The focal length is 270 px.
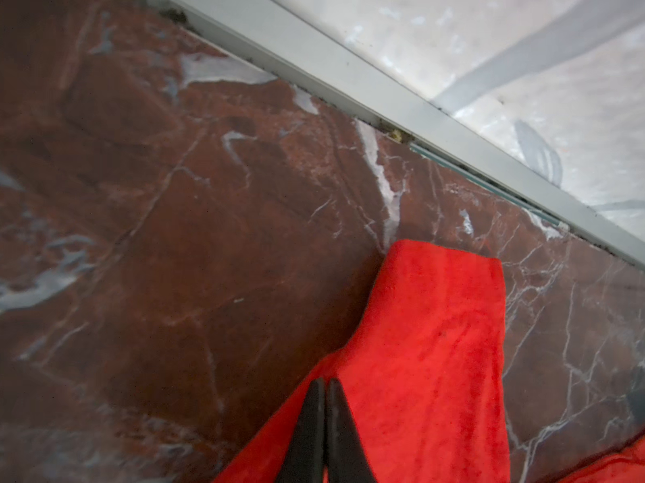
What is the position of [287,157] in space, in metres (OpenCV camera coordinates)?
(-0.013, -0.029, 0.101)

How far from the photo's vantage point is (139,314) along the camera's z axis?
0.083 meters

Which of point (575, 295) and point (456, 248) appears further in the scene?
point (575, 295)

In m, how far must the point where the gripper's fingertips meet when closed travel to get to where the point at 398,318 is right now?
0.042

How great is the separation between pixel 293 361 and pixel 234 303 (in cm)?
3.1

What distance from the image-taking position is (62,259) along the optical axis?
0.075m

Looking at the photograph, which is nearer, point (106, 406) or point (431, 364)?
point (106, 406)

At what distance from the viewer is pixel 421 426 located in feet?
0.391

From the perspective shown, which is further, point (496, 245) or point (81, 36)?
point (496, 245)

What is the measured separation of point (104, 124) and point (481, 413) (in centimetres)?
18.9

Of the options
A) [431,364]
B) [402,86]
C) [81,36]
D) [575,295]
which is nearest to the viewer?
[81,36]

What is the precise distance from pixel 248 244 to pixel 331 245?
0.108 ft

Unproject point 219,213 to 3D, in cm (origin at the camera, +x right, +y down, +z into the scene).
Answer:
(-3.4, -0.9, 9.2)

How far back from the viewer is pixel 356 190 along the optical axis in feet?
0.376

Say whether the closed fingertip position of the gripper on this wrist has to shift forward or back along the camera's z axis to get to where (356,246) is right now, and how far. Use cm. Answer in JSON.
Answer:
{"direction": "forward", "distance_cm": 2.1}

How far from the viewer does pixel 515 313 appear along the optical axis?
0.541 feet

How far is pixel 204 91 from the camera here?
8.9 cm

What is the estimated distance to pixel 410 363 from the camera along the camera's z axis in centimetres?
11.6

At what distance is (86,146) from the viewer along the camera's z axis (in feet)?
0.251

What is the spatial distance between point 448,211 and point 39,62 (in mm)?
157

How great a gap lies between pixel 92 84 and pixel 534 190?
0.260 m

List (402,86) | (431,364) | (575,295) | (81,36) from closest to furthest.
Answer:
(81,36)
(431,364)
(402,86)
(575,295)

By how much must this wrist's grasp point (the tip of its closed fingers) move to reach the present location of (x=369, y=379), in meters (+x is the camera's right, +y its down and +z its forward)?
(0.018, 0.001, 0.013)

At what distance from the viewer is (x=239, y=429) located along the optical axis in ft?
0.313

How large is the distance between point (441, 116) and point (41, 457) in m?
0.210

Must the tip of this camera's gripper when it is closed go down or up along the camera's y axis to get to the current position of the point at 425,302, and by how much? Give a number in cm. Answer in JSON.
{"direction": "up", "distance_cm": 2.5}

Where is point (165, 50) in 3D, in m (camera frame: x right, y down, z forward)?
(-0.048, -0.055, 0.084)
